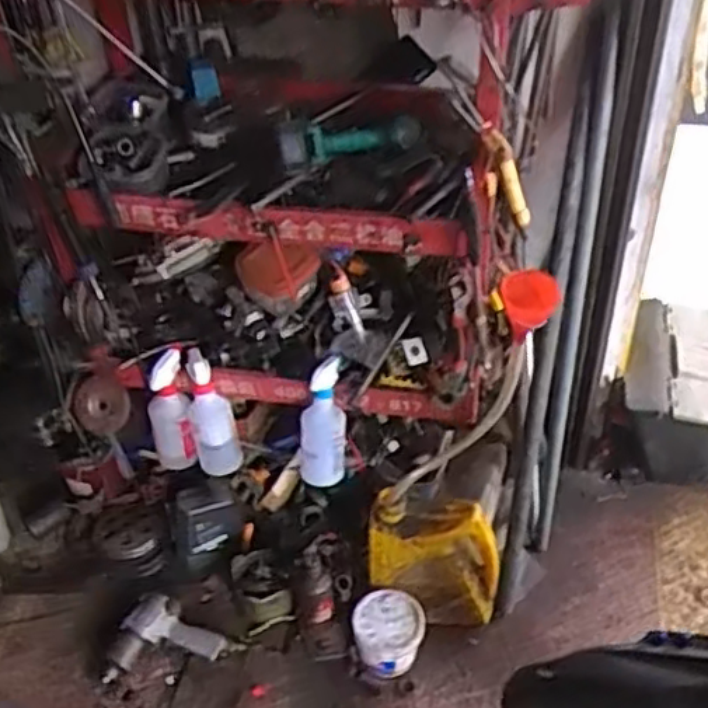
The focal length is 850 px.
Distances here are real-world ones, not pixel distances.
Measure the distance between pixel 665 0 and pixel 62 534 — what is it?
142.2 centimetres

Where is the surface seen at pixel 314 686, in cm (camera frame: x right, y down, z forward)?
(-6.8, 57.7, 145.3)

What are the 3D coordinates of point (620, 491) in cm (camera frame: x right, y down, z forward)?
(55.7, 28.7, 174.0)

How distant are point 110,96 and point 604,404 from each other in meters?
1.137

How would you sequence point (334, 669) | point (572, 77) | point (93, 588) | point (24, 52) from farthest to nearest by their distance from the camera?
point (93, 588) → point (334, 669) → point (572, 77) → point (24, 52)

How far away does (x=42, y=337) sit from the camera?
56.32 inches

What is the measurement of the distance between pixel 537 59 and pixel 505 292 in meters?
0.309

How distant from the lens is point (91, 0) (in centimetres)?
111.8

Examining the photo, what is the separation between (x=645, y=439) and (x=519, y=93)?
2.742 feet

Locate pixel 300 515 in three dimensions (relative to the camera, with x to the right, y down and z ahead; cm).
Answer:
(-10.3, 31.4, 165.1)

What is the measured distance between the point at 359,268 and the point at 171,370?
0.371 m

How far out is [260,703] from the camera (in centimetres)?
144.7

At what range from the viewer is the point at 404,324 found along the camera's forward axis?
1401mm

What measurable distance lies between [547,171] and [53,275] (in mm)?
782

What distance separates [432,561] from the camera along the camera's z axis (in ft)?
4.673

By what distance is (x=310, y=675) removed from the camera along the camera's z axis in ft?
4.846

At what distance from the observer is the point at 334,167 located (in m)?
1.287

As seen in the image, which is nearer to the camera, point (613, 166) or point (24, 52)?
point (24, 52)

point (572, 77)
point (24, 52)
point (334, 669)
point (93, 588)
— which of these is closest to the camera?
point (24, 52)

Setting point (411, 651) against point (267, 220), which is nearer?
point (267, 220)

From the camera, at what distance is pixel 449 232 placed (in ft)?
3.854

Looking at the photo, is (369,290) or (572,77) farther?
(369,290)

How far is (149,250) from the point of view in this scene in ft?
4.994
